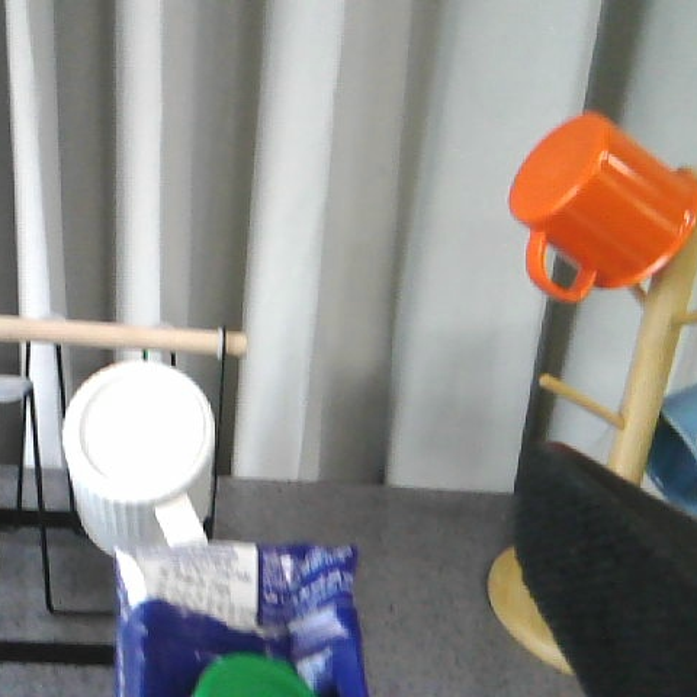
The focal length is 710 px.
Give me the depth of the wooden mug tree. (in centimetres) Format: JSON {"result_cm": 39.9}
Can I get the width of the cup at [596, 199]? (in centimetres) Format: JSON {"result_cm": 8.6}
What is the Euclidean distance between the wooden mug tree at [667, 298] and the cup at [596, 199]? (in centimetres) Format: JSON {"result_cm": 9.3}
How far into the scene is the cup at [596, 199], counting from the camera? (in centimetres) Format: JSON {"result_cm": 34.7}
